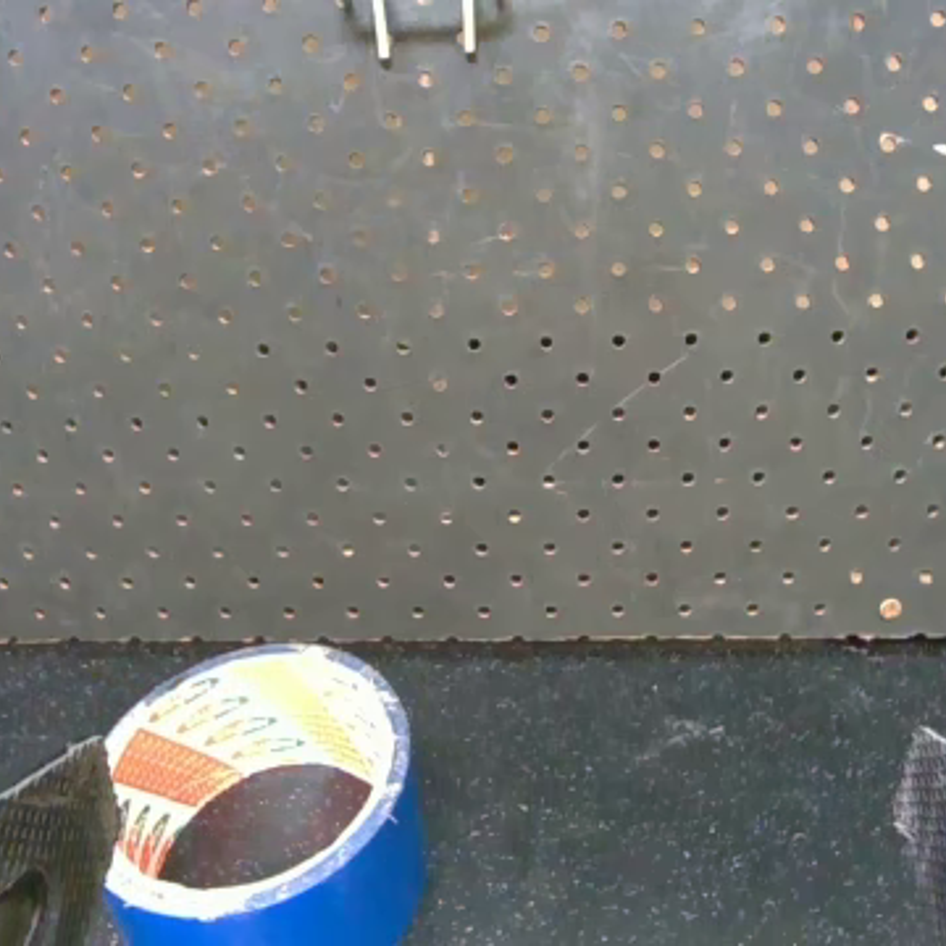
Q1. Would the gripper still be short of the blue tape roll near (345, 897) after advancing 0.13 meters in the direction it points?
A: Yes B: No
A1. B

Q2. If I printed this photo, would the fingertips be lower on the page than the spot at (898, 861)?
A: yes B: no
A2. B

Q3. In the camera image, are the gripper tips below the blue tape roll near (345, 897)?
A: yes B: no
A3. B

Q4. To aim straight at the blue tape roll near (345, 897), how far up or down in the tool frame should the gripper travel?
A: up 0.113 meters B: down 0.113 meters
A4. B

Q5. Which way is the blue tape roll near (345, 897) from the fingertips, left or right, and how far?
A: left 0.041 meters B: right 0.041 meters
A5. A

